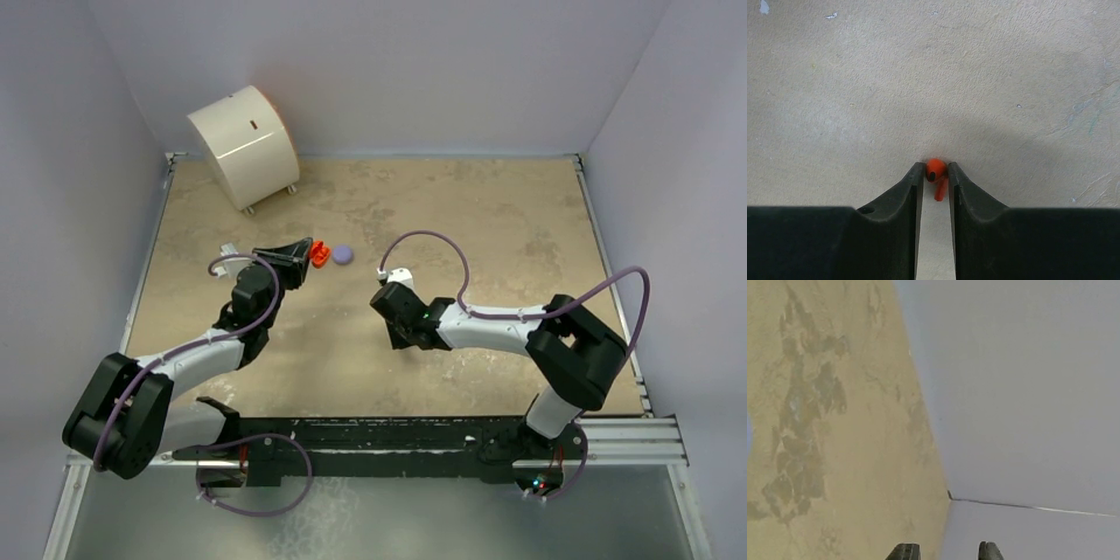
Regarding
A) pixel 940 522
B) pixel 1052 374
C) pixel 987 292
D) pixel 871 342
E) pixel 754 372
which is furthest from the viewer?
pixel 940 522

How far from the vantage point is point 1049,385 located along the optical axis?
667mm

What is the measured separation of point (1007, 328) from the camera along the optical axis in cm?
60.6

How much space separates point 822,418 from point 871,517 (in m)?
0.17

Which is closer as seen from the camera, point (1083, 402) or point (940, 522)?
point (1083, 402)

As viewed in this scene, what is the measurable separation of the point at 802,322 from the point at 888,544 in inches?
12.86

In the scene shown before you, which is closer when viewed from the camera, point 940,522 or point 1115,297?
point 1115,297

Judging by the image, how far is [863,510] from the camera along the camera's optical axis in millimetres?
508

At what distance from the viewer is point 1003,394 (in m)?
0.70

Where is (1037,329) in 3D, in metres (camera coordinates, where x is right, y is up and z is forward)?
(0.136, 0.116, 0.598)

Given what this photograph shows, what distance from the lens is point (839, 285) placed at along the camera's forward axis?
43.0 cm

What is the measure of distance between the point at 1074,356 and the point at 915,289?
0.745ft

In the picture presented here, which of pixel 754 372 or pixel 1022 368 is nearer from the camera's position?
pixel 754 372

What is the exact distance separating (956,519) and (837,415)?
57.6 centimetres

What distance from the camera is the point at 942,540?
89.7 centimetres

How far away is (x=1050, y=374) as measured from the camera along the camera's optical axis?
65.1 centimetres

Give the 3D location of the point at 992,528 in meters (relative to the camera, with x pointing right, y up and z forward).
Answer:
(0.123, -0.228, 0.927)

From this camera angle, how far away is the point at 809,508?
15.44 inches

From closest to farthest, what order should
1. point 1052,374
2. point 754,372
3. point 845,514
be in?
point 754,372, point 845,514, point 1052,374

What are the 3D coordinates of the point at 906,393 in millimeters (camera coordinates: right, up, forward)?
(-36, 34, 625)

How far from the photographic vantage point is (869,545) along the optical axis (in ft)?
1.73

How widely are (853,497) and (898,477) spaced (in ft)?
0.46

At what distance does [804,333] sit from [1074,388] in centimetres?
41.9
